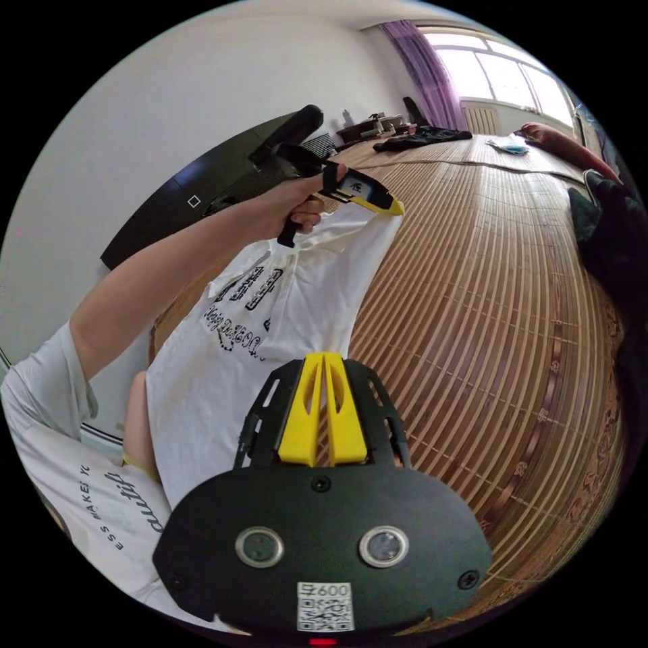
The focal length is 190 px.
The estimated depth of the spot at (447,385) from the camera is 157 mm.
The spot at (447,385) and the spot at (353,412) sit about 137 mm from each other.
The distance from the spot at (201,325) to the spot at (466,258) is 618 mm.
Depth-wise, of the spot at (201,325) and the spot at (425,414), the nearer is the spot at (425,414).
